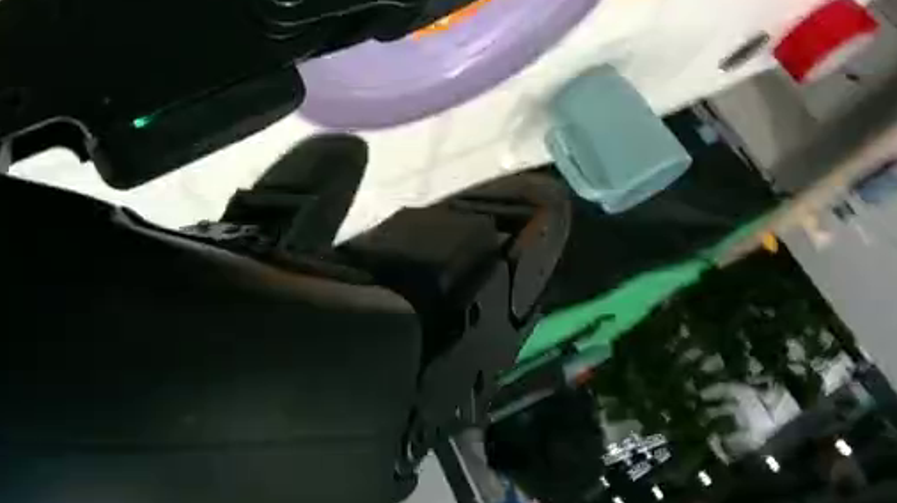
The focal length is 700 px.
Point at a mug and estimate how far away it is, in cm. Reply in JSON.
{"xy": [617, 156], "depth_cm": 51.8}
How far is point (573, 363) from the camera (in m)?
1.472
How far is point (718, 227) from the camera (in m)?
1.087
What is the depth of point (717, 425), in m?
3.292
